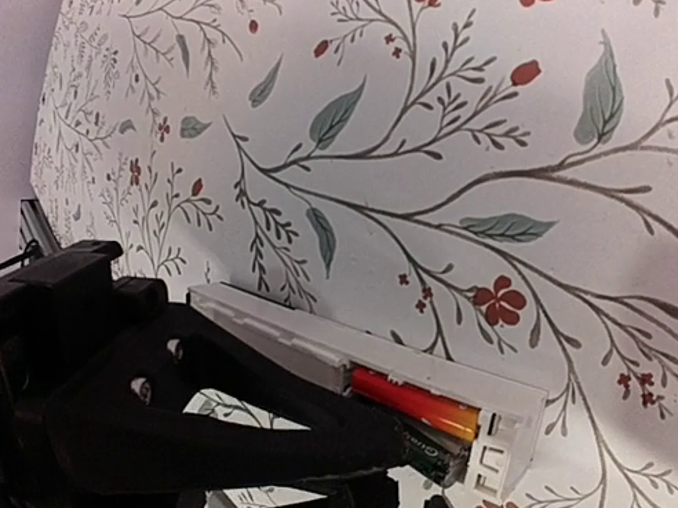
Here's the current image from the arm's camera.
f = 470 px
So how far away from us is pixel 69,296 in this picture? 10.6 centimetres.
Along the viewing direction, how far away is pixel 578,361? 11.4 centimetres.
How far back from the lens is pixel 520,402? 11.5 centimetres.
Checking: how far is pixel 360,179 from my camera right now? 16.1 centimetres.
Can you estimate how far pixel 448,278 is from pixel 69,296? 10.8 centimetres.
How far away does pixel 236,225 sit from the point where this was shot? 21.1 centimetres.
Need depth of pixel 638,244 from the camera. 10.2 centimetres.
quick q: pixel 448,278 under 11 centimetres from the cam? Nope.
